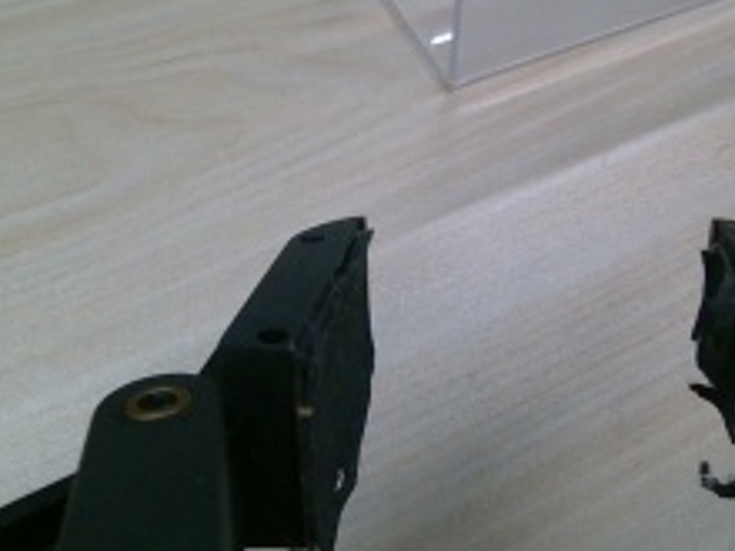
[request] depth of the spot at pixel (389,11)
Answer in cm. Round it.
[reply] Its depth is about 20 cm.
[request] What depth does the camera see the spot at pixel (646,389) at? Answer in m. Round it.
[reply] Its depth is about 0.14 m.
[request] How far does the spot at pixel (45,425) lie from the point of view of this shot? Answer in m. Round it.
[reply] I'd say 0.15 m.
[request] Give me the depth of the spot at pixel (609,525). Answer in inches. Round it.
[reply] About 5 in from the camera.
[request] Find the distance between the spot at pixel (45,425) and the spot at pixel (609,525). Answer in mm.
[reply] About 106 mm.
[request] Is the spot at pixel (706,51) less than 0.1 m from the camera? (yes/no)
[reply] No
